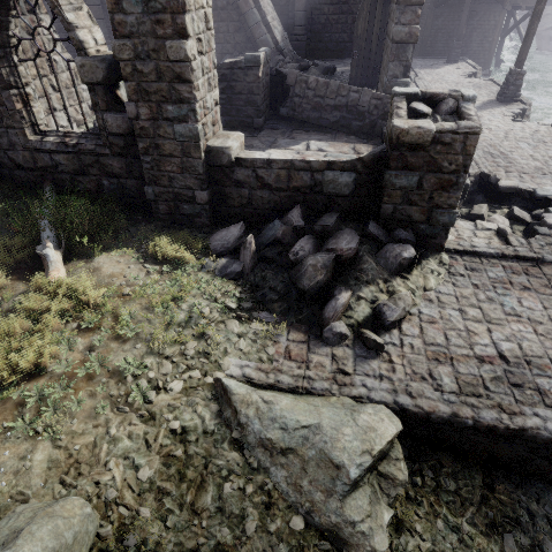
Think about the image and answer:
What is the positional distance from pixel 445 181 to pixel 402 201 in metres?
0.75

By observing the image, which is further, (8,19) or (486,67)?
(486,67)

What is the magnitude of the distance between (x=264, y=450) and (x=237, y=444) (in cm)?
33

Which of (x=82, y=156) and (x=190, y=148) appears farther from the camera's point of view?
(x=82, y=156)

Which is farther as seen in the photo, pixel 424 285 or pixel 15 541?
pixel 424 285

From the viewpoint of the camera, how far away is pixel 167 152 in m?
6.87

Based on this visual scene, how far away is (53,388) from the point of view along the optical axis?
14.6 feet

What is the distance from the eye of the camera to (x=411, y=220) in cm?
696

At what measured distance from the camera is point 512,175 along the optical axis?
33.5 ft

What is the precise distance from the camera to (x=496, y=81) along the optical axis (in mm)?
19012

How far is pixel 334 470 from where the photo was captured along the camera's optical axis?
156 inches

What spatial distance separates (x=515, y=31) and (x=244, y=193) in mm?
53048

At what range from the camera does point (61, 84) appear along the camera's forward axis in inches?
400

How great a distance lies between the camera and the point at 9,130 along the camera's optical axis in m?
7.45

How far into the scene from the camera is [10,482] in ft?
11.9

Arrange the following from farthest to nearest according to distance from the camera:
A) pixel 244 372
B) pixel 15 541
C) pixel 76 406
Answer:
pixel 244 372, pixel 76 406, pixel 15 541

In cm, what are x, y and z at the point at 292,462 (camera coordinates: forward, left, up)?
(412, -16, -200)

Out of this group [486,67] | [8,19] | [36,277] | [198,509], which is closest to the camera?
[198,509]

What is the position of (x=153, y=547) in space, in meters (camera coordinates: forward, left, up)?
(3.38, 1.09, -2.39)

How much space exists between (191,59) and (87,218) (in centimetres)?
336

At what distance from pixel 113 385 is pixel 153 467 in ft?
3.87

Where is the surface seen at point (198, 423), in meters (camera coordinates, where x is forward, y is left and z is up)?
(4.42, 0.92, -1.72)

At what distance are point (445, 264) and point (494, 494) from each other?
3687 millimetres
